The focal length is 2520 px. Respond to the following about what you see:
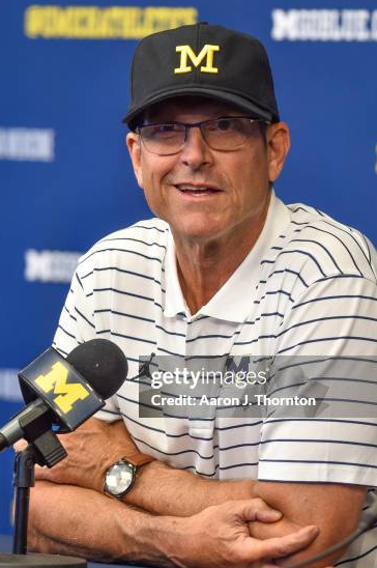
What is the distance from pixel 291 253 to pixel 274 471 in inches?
24.7

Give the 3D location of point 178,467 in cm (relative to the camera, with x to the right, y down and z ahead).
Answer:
(-2, 38, 527)

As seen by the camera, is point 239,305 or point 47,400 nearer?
point 47,400

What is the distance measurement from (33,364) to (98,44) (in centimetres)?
301

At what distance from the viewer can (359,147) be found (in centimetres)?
615

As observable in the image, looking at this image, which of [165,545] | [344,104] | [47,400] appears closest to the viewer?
[47,400]

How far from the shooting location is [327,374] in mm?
4739

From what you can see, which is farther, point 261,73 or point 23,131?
point 23,131

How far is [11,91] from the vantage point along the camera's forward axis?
7253mm

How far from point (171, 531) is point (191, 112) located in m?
0.87

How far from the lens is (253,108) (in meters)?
5.07

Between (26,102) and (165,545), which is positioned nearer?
(165,545)

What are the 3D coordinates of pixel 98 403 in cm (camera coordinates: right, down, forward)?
(-14, 19, 398)

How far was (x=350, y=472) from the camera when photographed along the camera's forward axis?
4583 mm

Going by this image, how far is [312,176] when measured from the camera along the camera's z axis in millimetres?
6308

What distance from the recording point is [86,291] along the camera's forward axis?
5.64m

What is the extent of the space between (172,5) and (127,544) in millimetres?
2097

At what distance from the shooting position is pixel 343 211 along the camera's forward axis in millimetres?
6242

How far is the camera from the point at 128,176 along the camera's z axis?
6898mm

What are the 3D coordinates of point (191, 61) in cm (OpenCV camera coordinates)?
(1, -45, 510)

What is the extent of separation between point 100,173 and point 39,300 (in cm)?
48

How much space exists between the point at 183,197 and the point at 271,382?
18.4 inches

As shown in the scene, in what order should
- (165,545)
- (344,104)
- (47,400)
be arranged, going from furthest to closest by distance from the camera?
(344,104), (165,545), (47,400)
